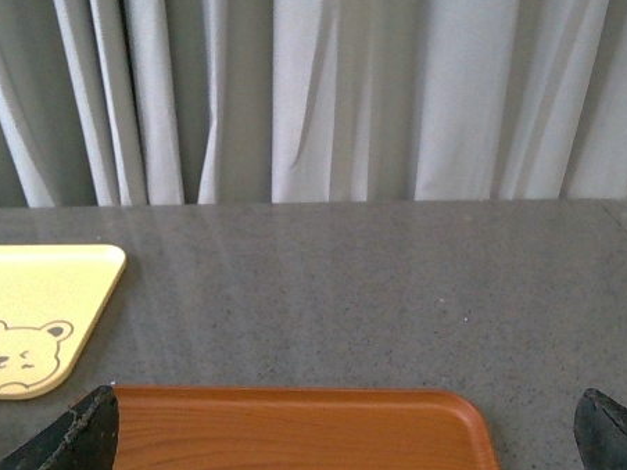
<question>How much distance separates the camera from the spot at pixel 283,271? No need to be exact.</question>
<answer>59 centimeters</answer>
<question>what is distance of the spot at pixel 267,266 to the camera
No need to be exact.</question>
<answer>60 centimeters</answer>
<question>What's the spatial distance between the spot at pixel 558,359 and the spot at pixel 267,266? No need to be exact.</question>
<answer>30 centimeters</answer>
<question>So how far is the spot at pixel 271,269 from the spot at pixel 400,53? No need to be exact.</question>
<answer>29 centimeters</answer>
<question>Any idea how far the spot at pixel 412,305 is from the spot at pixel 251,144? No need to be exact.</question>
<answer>30 centimeters</answer>
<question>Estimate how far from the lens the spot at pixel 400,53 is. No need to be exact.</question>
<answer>64 centimeters</answer>
